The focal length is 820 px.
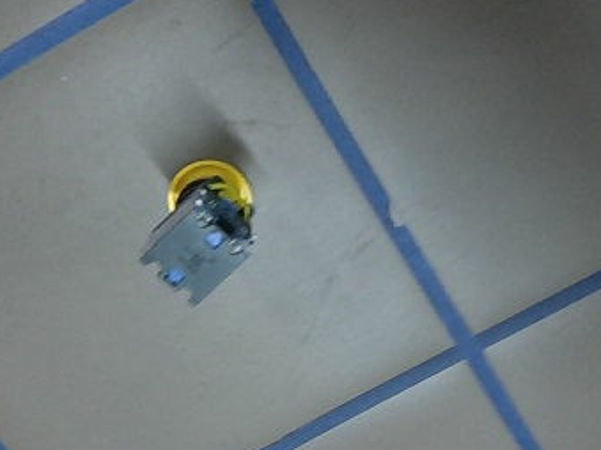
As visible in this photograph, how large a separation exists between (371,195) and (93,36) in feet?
0.484

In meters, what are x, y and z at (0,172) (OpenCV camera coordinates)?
(-0.138, -0.024, 0.389)

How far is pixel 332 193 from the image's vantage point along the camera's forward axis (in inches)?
15.61

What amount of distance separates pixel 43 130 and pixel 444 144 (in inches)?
7.34

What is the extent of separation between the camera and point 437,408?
44.0 cm

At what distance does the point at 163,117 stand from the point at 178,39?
0.037 metres

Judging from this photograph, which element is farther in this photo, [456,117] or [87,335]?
[87,335]

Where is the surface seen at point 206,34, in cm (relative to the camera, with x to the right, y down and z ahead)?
(-4.2, -8.6, 36.9)

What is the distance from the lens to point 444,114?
1.260 feet

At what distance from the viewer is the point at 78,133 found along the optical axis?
15.10 inches

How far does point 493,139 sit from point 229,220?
5.49 inches

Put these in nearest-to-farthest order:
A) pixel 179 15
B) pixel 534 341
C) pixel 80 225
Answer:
pixel 179 15 → pixel 80 225 → pixel 534 341

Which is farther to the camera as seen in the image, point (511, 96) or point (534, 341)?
point (534, 341)

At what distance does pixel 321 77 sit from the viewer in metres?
0.377

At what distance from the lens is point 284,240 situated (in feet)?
1.326

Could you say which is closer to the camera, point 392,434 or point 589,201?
point 589,201

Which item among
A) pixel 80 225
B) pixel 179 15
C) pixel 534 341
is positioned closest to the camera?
pixel 179 15

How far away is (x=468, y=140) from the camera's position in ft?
1.275

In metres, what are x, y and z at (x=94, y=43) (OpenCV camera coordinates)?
(-0.091, -0.081, 0.369)

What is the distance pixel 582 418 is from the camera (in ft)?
1.460

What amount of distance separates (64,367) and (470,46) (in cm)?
25.5

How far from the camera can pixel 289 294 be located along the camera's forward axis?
41.5 cm

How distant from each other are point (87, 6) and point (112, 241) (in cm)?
11.1
